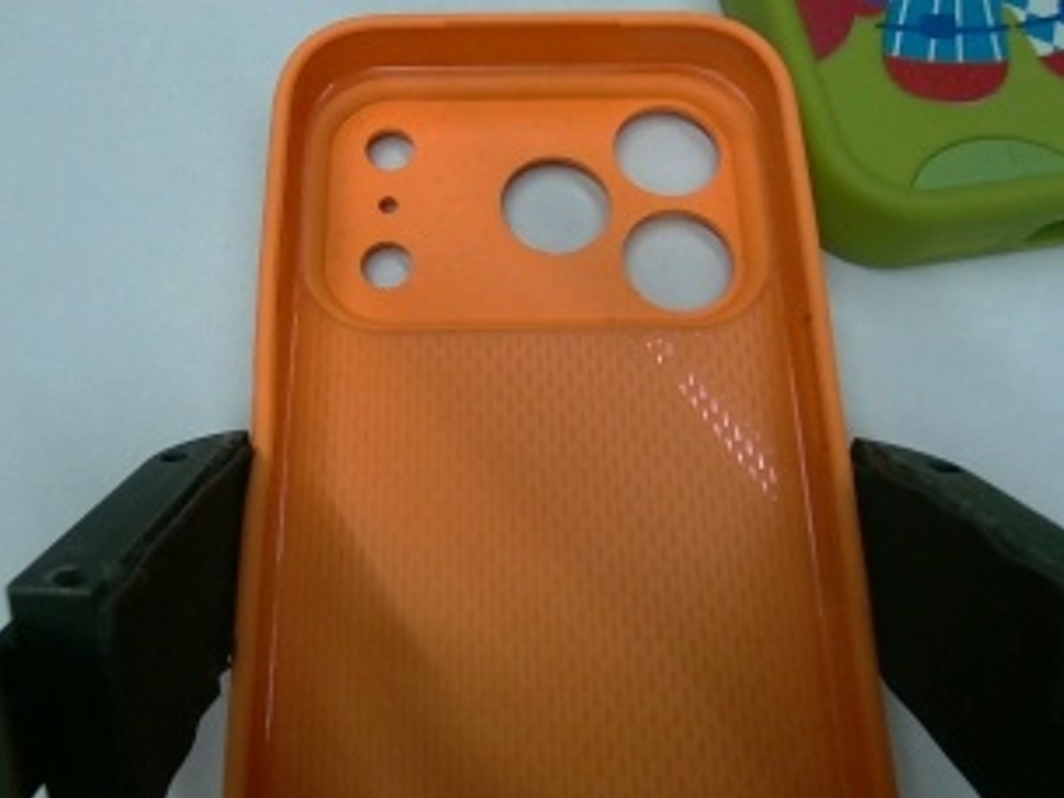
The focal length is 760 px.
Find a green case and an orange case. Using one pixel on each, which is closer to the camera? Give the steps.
Green case: pixel (1006, 113), depth ≈ 11.0 cm
Orange case: pixel (554, 621), depth ≈ 8.6 cm
Comparison: 8.6 < 11.0
Closer to the camera: orange case
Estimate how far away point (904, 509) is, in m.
0.077
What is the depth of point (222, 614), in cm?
8.0
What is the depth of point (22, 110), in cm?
12.5
